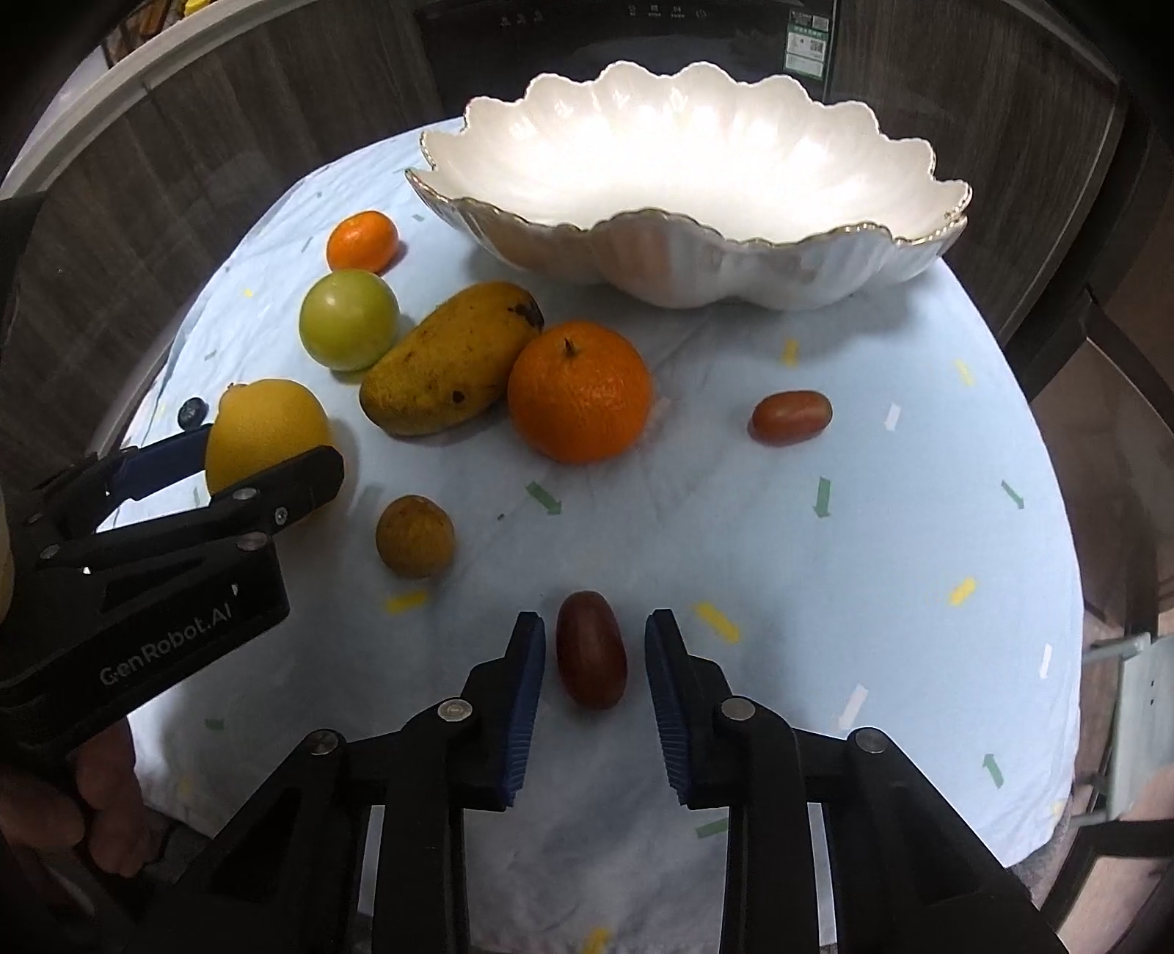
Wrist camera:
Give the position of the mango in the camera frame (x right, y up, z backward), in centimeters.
(-4.8, 4.9, -14.1)

